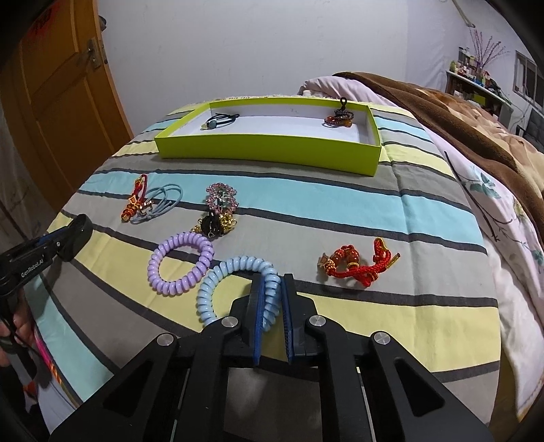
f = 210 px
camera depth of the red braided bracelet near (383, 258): 11 centimeters
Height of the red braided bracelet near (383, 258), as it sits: 2 centimeters
